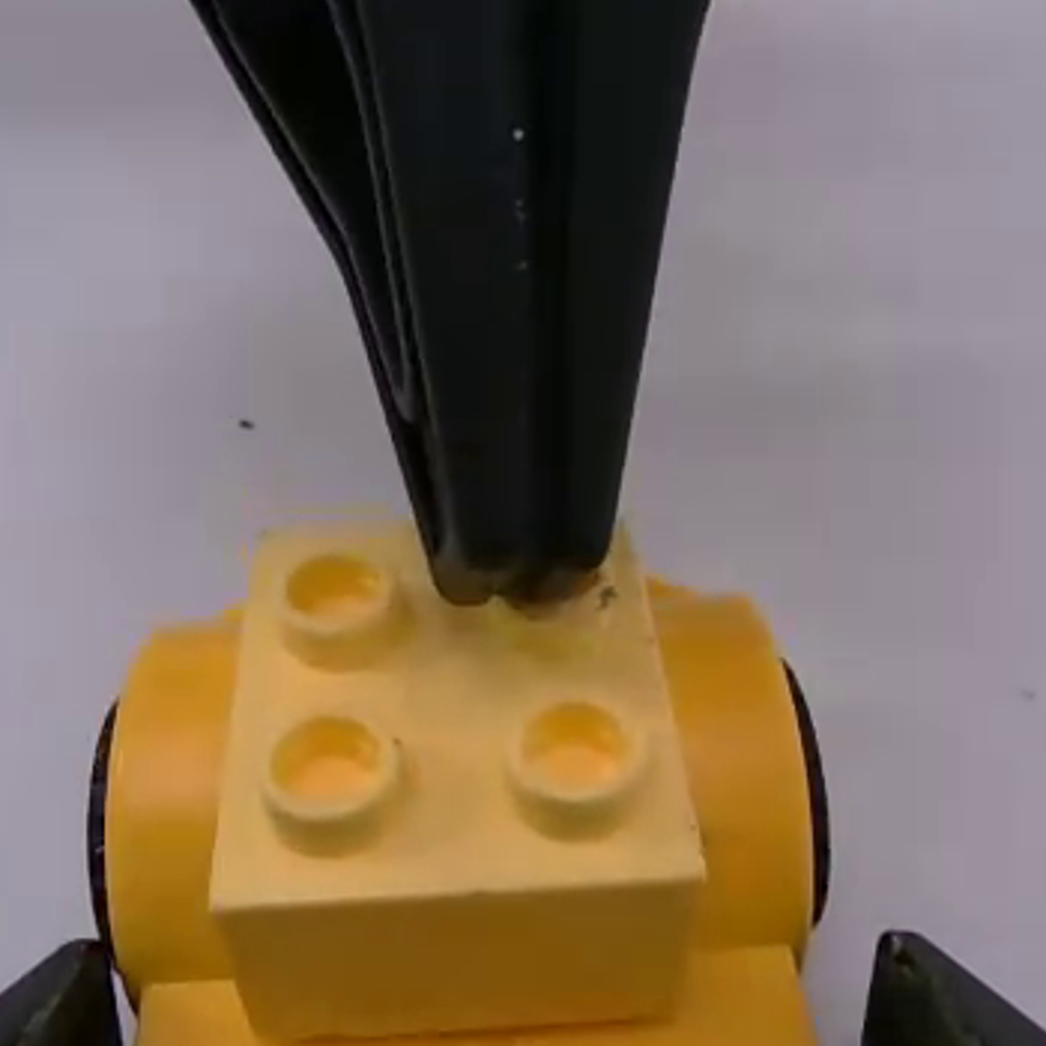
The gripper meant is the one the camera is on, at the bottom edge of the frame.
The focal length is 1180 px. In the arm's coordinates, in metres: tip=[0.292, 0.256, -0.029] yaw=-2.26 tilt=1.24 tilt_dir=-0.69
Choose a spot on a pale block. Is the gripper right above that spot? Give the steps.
Pale block: at (461, 859)
Spot straight below the gripper: (499, 1005)
Error right in the image ~ -0.002 m
Error up in the image ~ -0.003 m
Image right, in the arm's axes = (cos(yaw), sin(yaw)) = (cos(-2.26), sin(-2.26)) = (-0.636, -0.772)
Image up, in the arm's axes = (-sin(yaw), cos(yaw)) = (0.772, -0.636)
Move = error right * image right + error up * image up = -0.002 * (-0.636, -0.772) + (-0.003) * (0.772, -0.636) = (-0.001, 0.003) m
New position = tip + move = (0.292, 0.256) + (-0.001, 0.003) = (0.291, 0.259) m
Length of the move = sqrt((-0.001)**2 + 0.003**2) = 0.003 m
Lined up (within 0.02 m)? 0.003 < 0.02, so yes
